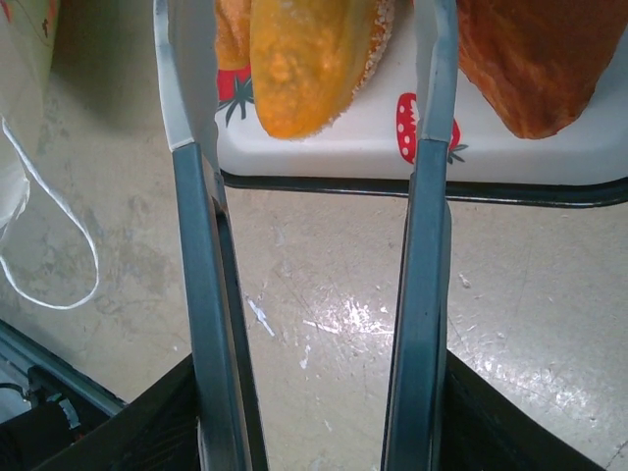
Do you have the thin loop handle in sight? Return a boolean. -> True
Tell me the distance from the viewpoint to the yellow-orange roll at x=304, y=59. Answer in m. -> Approximately 0.164 metres
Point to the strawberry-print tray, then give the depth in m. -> x=392, y=148, 0.201 metres
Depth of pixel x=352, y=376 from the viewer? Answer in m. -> Approximately 0.240 metres
